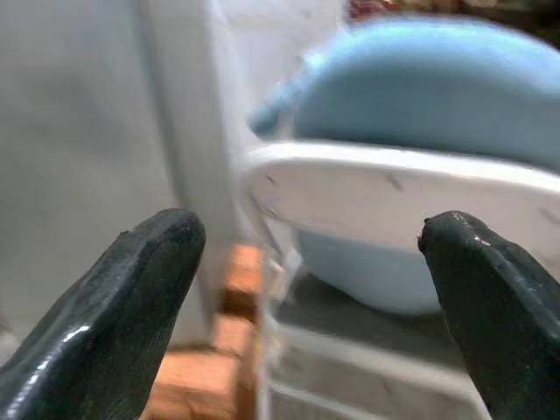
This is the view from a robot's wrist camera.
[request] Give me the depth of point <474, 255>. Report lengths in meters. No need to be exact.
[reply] Maybe 0.08m.
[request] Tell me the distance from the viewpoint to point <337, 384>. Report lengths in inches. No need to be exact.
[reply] It's roughly 31in from the lens.
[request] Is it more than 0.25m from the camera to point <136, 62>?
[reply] Yes
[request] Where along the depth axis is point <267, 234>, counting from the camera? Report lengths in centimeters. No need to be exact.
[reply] Roughly 53cm.
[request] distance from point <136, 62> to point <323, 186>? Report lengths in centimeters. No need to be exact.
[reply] Estimated: 29cm.
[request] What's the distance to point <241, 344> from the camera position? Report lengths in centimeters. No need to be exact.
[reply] It's about 79cm away.
